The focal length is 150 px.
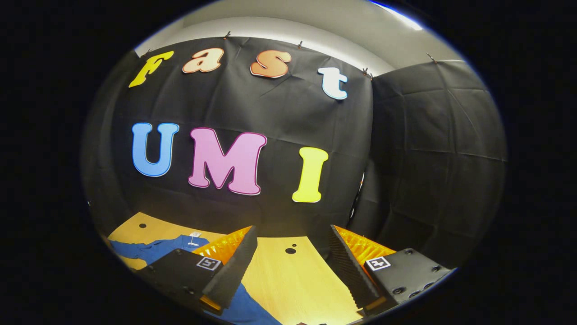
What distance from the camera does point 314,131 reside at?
28.90 inches

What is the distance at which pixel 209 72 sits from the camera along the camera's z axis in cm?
52.8

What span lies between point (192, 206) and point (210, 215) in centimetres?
11.1

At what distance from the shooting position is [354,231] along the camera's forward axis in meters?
0.83

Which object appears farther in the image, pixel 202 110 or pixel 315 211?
pixel 315 211

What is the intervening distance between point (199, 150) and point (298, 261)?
0.76m

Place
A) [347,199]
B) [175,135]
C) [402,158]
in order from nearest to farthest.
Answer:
[175,135]
[402,158]
[347,199]

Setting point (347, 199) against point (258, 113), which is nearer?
point (258, 113)

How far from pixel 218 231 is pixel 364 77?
164.8cm

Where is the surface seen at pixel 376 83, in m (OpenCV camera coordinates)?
(0.724, -0.787, 0.852)

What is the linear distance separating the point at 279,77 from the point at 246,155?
0.52 meters

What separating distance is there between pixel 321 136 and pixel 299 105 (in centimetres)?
22.3

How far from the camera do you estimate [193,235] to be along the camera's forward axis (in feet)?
1.85

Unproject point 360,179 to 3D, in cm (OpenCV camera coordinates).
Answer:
(46.7, 10.3, 86.8)

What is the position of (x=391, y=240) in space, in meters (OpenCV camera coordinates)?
(0.579, 0.481, 0.564)

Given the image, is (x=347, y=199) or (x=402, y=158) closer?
(x=402, y=158)

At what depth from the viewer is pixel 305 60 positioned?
697 millimetres

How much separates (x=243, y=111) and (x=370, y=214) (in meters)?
0.99

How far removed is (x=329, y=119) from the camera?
763 millimetres

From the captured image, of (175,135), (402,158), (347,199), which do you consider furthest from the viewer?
(347,199)

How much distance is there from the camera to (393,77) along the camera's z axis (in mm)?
674

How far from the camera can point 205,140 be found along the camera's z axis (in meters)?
0.57

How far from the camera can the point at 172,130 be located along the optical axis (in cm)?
51.3
